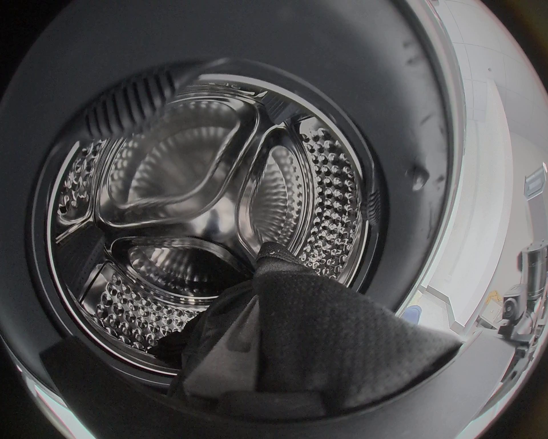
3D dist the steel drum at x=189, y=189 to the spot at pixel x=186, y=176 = 0.023 metres
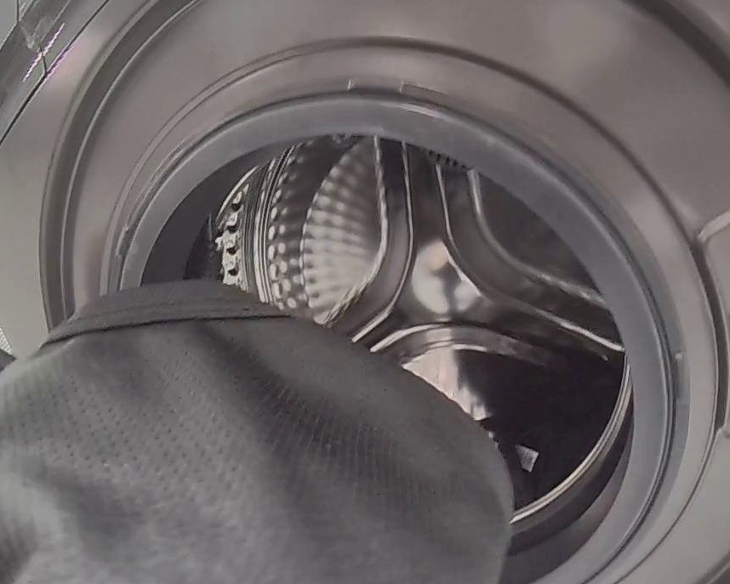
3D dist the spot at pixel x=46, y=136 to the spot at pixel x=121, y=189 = 0.068 metres
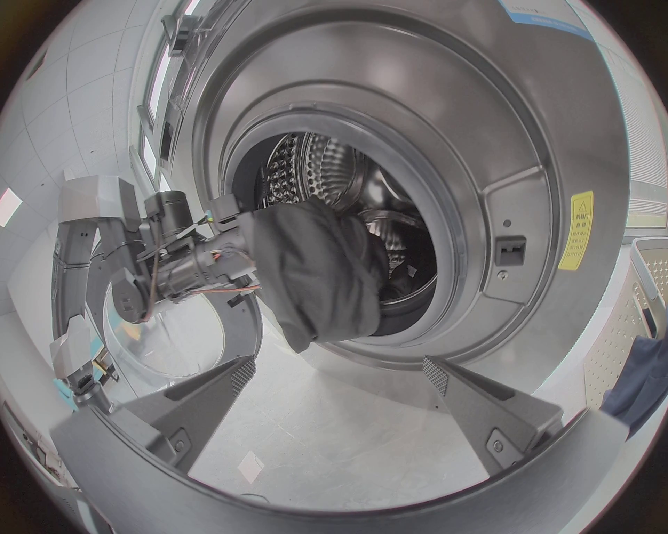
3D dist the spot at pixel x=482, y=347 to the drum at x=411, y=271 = 0.254 metres
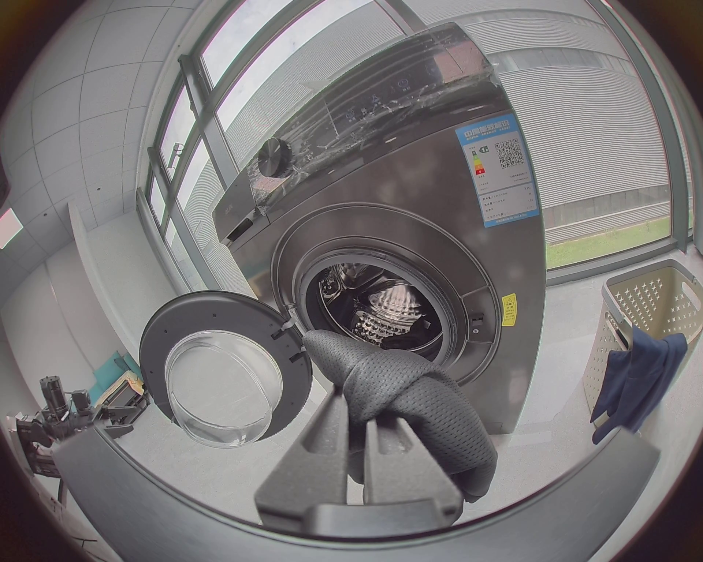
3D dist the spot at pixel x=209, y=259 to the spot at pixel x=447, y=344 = 2.765 metres
